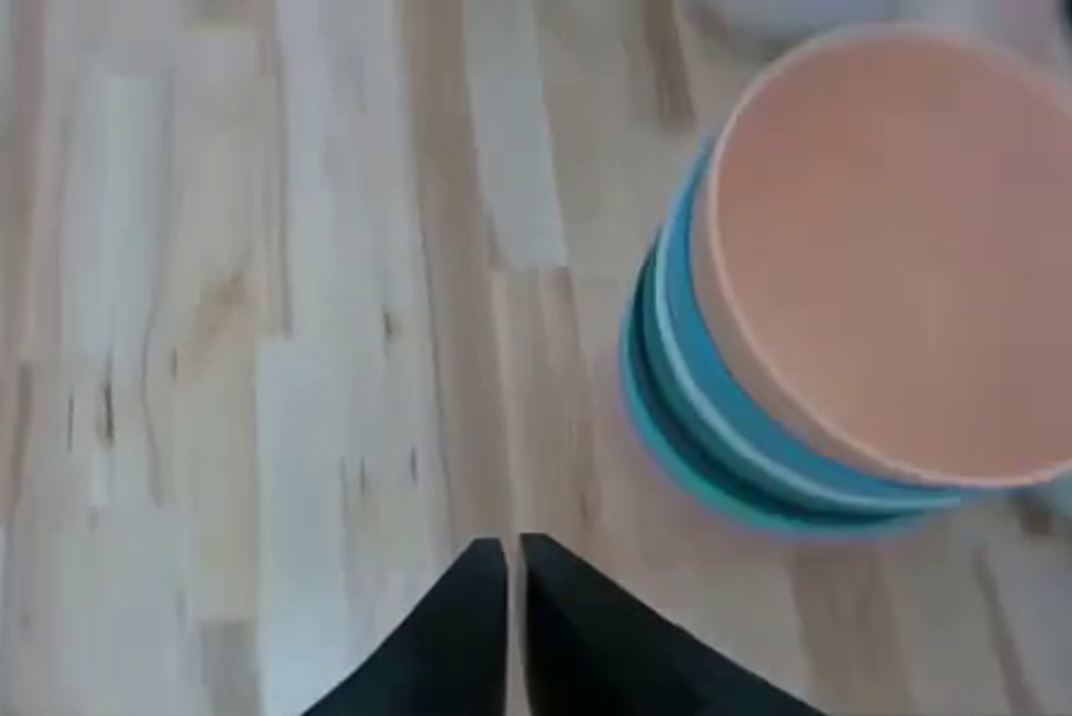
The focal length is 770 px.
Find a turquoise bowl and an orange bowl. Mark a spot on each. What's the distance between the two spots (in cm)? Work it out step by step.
Turquoise bowl: at (730, 424), depth ≈ 26.0 cm
Orange bowl: at (932, 272), depth ≈ 27.1 cm
Offset across the image ≈ 9.4 cm
Depth offset = 27.1 − 26.0 = 1.1 cm
Total distance = √(offset across the image² + depth offset²) = √(9.4² + 1.1²) = 9.5 cm
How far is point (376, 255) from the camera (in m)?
0.433
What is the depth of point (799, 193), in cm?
26.6
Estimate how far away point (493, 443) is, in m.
0.401
